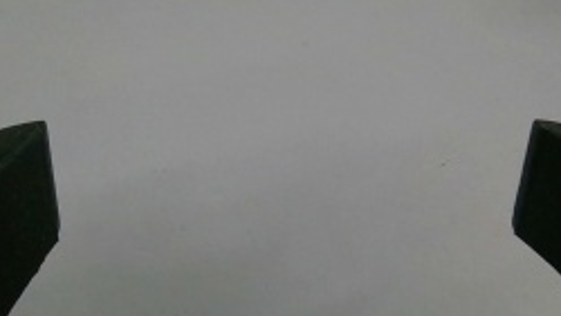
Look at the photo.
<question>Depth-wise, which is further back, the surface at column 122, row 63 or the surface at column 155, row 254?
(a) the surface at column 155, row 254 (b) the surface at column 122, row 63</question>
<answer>(b)</answer>
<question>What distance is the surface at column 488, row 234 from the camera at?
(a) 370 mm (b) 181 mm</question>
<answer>(b)</answer>
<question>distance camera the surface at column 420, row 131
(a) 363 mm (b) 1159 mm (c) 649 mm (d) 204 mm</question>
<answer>(d)</answer>
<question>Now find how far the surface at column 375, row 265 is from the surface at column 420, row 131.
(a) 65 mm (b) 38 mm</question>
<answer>(a)</answer>
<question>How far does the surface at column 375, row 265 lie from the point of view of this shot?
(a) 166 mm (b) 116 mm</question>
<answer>(a)</answer>
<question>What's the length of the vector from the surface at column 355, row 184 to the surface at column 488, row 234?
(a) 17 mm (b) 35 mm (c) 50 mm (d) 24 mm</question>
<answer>(c)</answer>
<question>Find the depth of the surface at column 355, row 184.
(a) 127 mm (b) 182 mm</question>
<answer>(b)</answer>
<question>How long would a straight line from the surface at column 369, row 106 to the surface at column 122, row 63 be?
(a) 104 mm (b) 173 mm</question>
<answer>(a)</answer>
